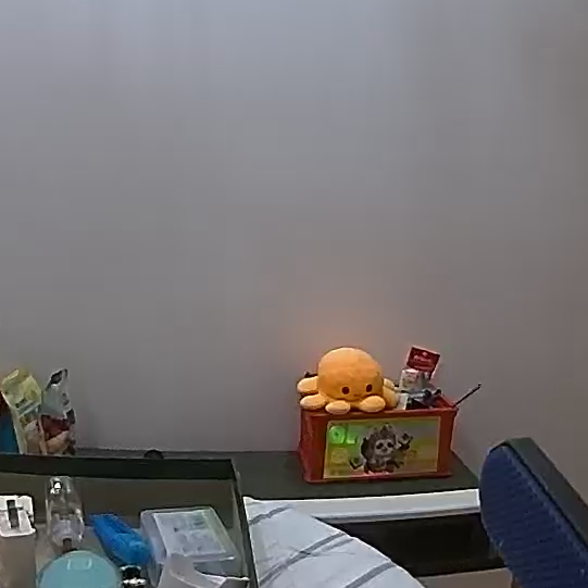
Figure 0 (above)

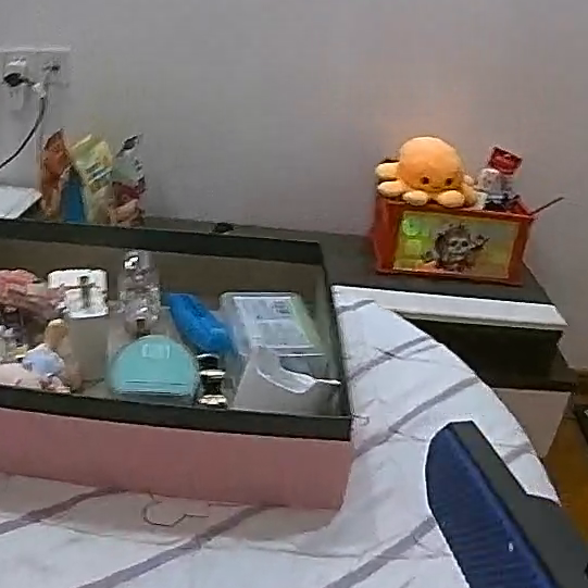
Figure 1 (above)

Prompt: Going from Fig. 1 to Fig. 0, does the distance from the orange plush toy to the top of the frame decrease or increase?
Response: increase

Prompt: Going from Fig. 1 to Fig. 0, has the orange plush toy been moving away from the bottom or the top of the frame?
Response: the top

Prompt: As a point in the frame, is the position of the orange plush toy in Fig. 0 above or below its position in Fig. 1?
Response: below

